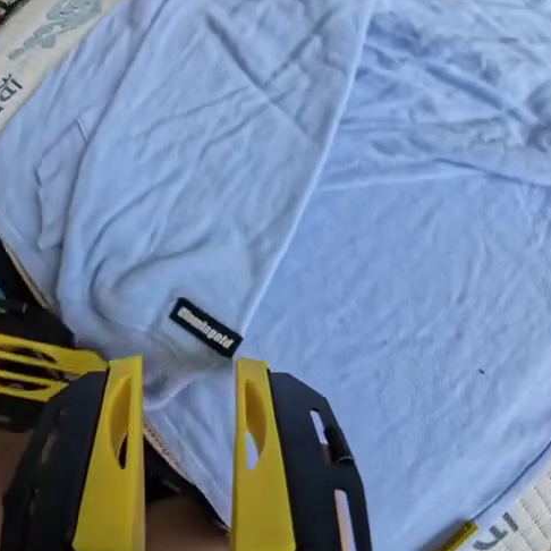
Report the point-to-point distance between the spot at pixel x=106, y=227 and the spot at pixel x=176, y=98. I need it in cm.
21.4
In this photo, does the spot at pixel x=106, y=227 lie less than 18 cm from the point the shot was taken from?
No.
From where the camera sits, does the spot at pixel x=176, y=98 lie nearer than the spot at pixel x=154, y=329?
No.
Compute the depth of the spot at pixel x=404, y=375 in camera coordinates. I need it in cm.
32.9
Say how far the spot at pixel x=66, y=130 is from the spot at pixel x=155, y=211. I need it in cm.
27.4
